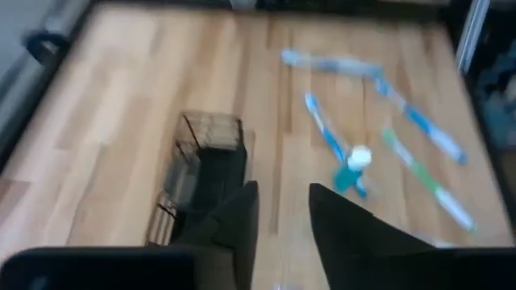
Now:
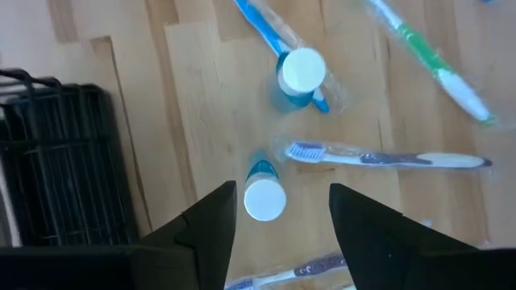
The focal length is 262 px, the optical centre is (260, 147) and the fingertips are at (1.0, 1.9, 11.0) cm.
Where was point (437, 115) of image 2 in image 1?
[437, 219]
